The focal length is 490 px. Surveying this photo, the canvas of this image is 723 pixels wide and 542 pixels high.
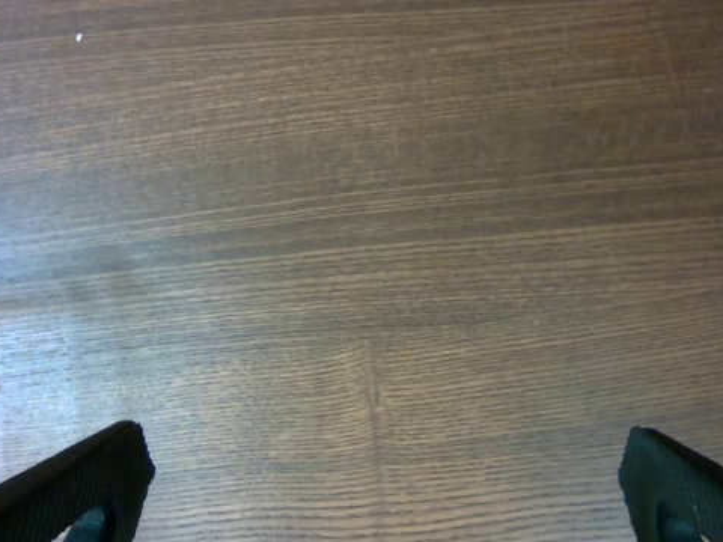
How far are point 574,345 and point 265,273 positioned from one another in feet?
0.48

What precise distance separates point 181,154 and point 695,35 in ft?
0.89

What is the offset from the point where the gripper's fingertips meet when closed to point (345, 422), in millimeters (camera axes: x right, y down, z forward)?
(-11, 34, 126)

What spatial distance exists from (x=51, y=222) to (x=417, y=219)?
7.16 inches

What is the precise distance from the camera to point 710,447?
0.677 feet

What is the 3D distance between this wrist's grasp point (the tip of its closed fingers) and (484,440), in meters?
0.14

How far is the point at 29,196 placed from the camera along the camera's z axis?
0.827 feet

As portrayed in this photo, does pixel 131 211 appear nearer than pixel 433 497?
No

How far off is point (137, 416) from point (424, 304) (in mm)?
141

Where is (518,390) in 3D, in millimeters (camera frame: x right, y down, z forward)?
(71, 54, 217)

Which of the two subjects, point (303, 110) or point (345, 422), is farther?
point (303, 110)

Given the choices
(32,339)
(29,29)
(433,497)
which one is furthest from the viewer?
(29,29)

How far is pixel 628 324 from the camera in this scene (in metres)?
0.22

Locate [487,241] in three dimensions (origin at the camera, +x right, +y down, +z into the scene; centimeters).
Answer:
(6.0, -1.4, 23.0)

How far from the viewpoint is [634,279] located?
22.2 centimetres

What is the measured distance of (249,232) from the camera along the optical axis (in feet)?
0.79

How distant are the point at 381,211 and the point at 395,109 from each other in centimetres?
5.4

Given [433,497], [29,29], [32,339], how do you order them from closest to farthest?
[433,497] → [32,339] → [29,29]

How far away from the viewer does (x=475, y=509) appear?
210mm

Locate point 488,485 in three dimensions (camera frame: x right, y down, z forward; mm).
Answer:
(56, 94, 211)

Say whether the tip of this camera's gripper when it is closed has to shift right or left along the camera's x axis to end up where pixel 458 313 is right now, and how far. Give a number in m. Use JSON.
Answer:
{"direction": "right", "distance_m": 0.041}

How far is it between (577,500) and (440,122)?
186 mm

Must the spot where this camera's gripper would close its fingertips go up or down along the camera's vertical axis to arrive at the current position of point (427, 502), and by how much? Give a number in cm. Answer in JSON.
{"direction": "down", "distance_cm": 6.7}

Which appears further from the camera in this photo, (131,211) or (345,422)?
(131,211)

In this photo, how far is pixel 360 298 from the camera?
0.755 feet

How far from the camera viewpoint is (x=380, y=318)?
8.97 inches

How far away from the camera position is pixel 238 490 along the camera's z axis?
0.720 ft
